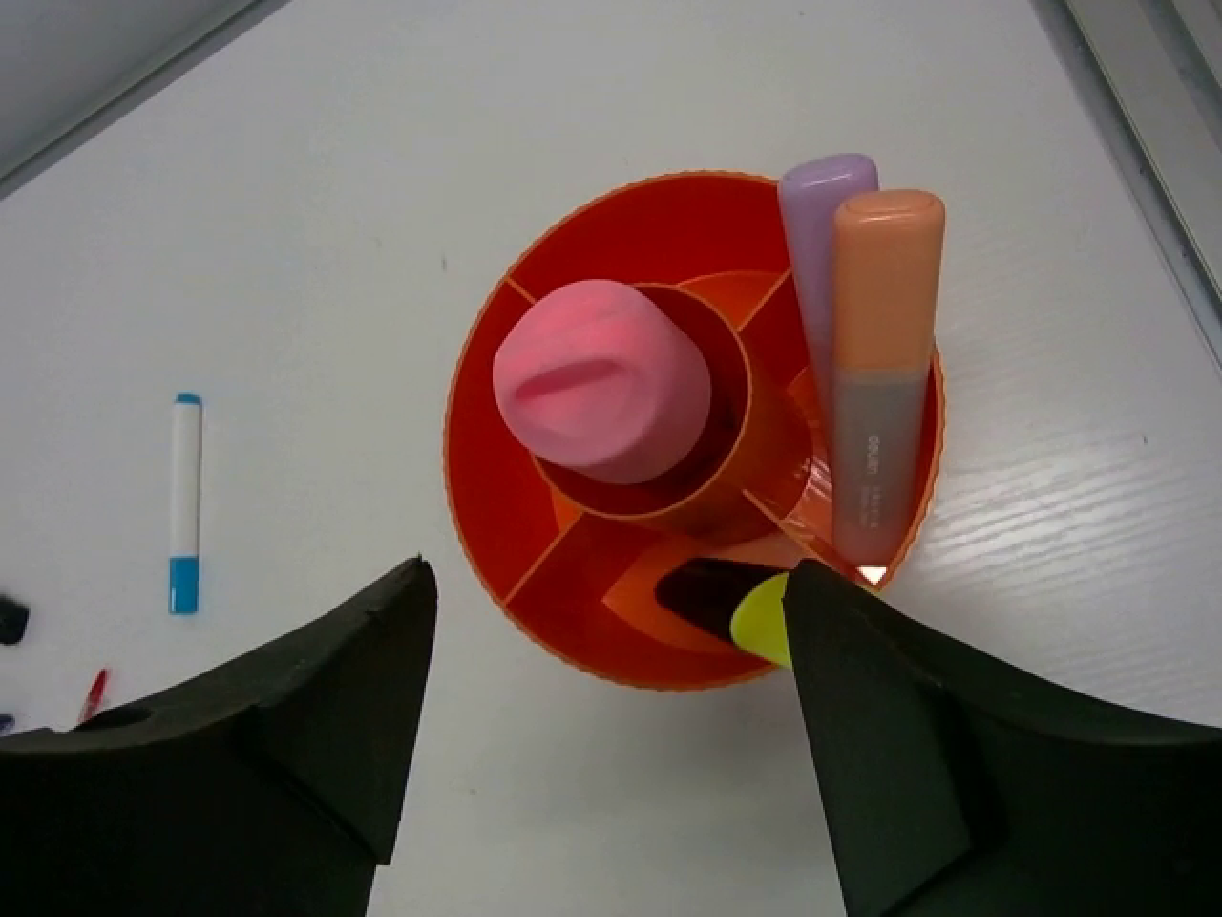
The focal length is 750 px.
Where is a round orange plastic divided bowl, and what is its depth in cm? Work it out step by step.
Position in the image: (694, 237)
Edges: (585, 207), (679, 688)
Span in the image = sqrt((679 - 585)^2 + (688 - 207)^2) = 490 px
True span ≈ 14.4 cm
Depth = focal length * true span / span in the image = 750 * 14.4 / 490 = 22.0 cm
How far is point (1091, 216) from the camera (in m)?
0.26
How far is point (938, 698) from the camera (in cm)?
8.1
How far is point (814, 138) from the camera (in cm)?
30.8
